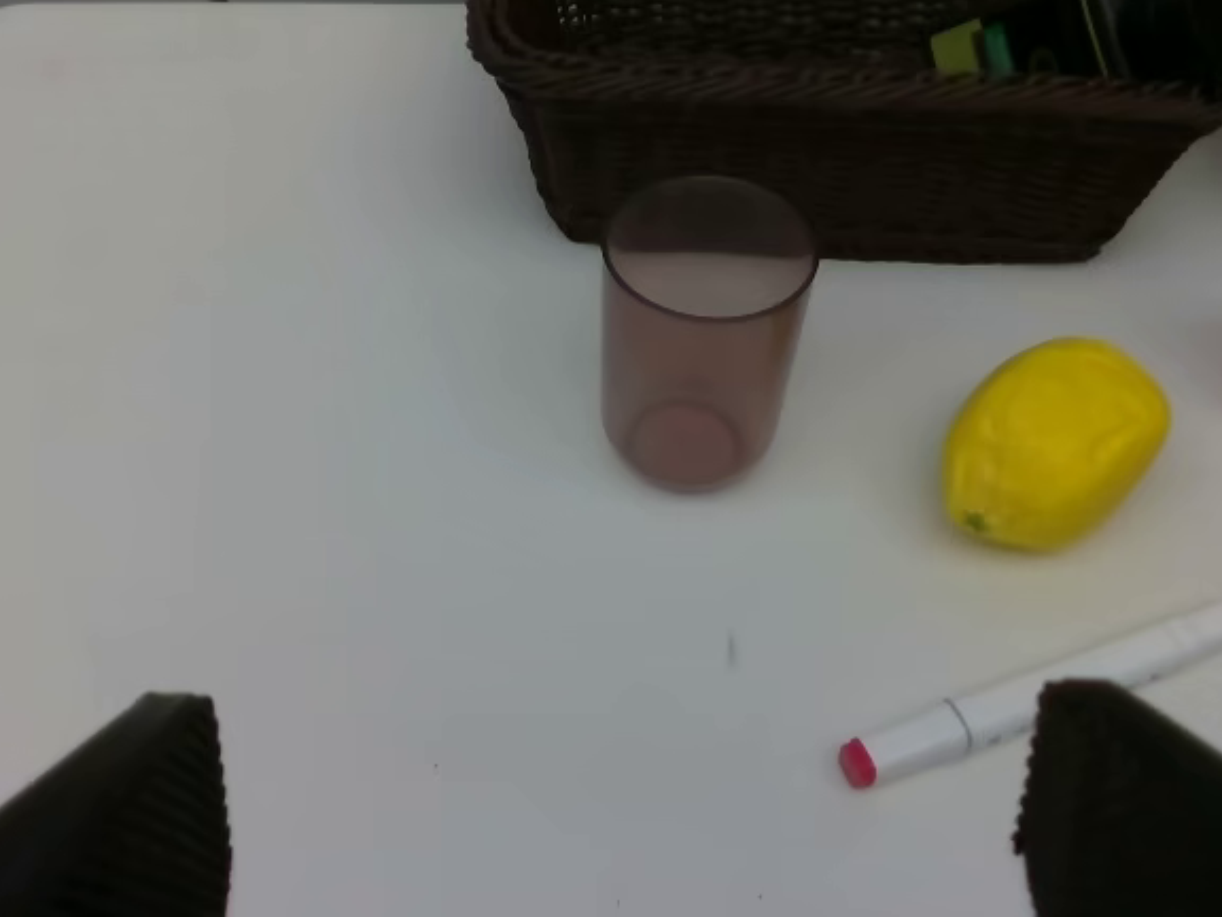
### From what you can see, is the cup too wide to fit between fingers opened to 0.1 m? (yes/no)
no

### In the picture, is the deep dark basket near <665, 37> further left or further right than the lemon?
left

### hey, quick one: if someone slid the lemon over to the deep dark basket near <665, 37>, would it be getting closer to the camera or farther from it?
farther

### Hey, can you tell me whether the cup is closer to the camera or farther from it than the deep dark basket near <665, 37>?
closer

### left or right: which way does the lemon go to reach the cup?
left

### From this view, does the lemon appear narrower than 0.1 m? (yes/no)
yes

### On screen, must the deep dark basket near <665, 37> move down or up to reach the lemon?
down

